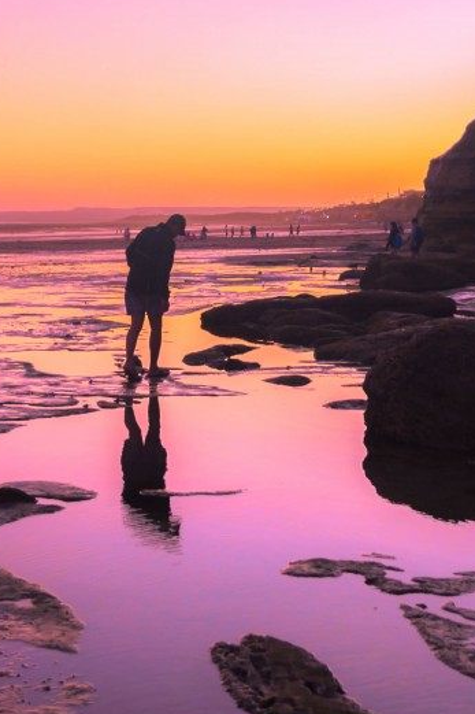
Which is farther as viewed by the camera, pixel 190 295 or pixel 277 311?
pixel 190 295

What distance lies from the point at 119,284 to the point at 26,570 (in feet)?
98.8

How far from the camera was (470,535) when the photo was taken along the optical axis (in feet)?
22.4

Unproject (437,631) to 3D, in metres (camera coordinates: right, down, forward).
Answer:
(0.86, 1.18, 4.97)

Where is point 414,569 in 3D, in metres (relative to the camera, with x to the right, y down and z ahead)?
(0.92, 1.11, 6.00)

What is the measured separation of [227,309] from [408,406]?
11.2 metres

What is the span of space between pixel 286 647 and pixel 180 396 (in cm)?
772

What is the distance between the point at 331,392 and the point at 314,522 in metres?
5.74

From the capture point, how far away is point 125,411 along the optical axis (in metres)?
11.0

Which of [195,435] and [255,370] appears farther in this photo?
[255,370]

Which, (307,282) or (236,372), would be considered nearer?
(236,372)

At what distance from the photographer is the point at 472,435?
972 centimetres

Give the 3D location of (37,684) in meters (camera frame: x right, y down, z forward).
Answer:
(-0.75, 1.23, 4.24)

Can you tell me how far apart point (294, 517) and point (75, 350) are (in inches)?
397

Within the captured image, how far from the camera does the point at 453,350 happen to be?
10.3 m

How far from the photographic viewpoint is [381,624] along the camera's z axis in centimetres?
506

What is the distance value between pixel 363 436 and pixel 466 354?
119cm

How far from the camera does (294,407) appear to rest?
11365mm

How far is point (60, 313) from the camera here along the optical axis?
2379 cm

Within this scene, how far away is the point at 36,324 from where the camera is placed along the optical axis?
21.0m

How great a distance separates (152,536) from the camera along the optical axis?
649 cm

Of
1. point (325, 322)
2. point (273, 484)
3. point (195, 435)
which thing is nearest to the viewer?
point (273, 484)

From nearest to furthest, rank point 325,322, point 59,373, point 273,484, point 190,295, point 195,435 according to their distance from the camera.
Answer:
point 273,484 → point 195,435 → point 59,373 → point 325,322 → point 190,295
